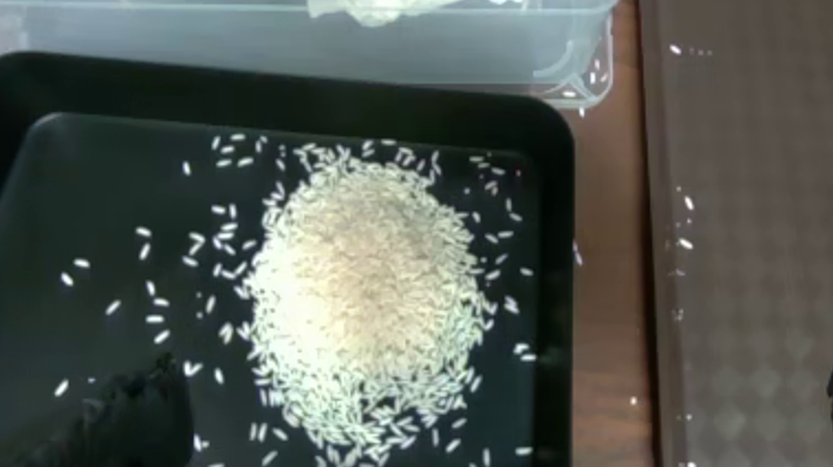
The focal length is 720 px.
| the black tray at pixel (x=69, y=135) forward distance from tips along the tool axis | 237 mm |
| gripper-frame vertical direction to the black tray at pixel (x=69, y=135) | Down |
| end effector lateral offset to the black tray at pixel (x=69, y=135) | Left: 212 mm |
